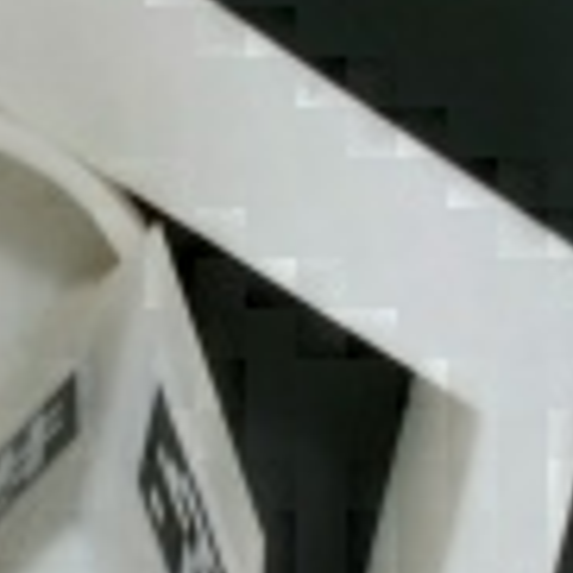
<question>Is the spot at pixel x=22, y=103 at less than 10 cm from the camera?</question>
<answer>No.</answer>
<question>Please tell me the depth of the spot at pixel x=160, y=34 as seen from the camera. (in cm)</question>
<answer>16 cm.</answer>
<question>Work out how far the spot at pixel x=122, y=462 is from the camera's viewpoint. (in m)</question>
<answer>0.11 m.</answer>
